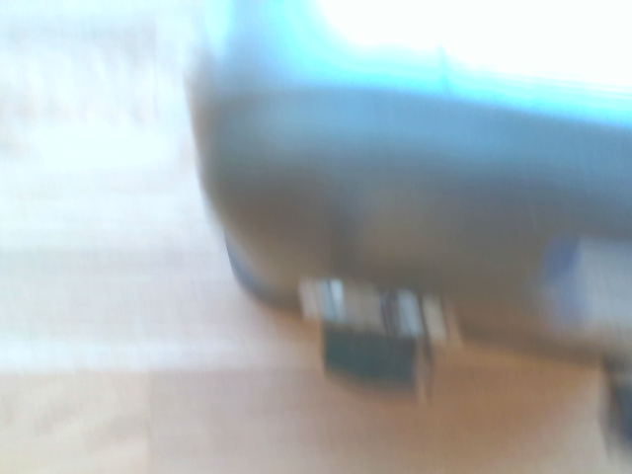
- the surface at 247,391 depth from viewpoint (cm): 17.4
